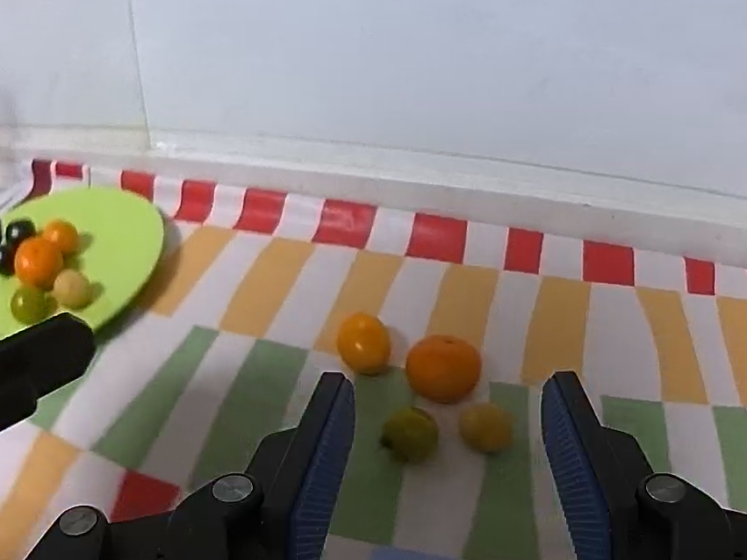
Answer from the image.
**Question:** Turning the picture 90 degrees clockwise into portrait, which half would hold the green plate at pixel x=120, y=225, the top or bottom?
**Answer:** top

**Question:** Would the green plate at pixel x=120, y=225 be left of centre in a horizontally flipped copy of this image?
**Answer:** no

